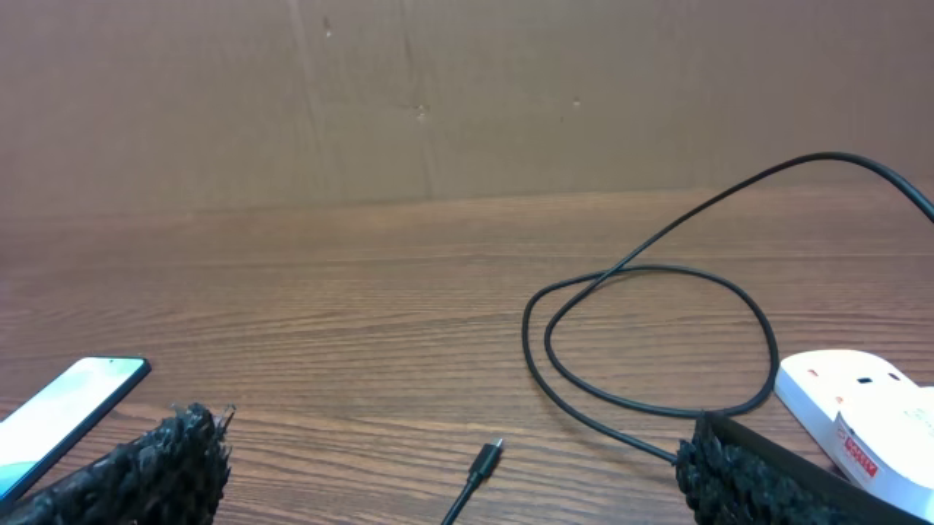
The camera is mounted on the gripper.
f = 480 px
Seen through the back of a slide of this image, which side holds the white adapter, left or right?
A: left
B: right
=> A
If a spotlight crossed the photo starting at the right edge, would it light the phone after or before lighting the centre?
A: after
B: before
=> A
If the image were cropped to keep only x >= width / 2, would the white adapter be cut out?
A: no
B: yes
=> A
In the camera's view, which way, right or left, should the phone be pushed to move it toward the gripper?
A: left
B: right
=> B
